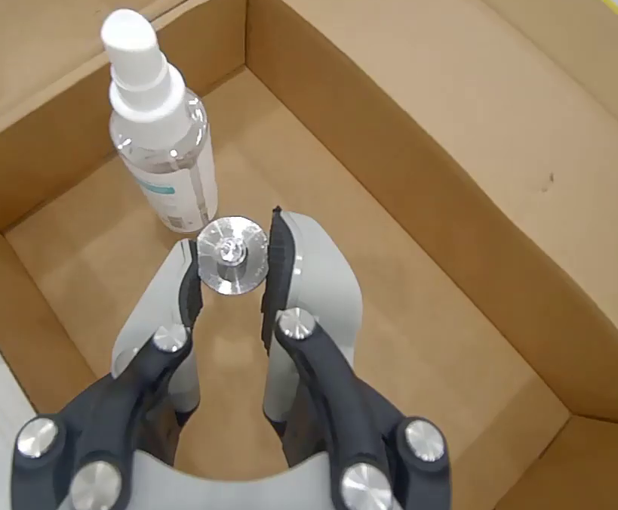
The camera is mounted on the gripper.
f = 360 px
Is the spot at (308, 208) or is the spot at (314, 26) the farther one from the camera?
From the camera's viewpoint, the farther of the spot at (308, 208) and the spot at (314, 26) is the spot at (308, 208).

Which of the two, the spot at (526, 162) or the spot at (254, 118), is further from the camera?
Comparing the spot at (526, 162) with the spot at (254, 118), the object at greater depth is the spot at (254, 118).

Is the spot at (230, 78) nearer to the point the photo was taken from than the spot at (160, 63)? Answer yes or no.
no

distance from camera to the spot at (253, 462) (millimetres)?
The spot at (253, 462) is at a depth of 193 mm.

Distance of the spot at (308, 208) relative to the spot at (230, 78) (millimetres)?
The distance separating the spot at (230, 78) and the spot at (308, 208) is roughly 110 mm.

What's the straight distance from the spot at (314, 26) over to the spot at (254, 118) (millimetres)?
The spot at (314, 26) and the spot at (254, 118) sit about 73 mm from each other.

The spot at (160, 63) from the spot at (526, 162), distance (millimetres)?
The distance of the spot at (160, 63) from the spot at (526, 162) is about 191 mm.

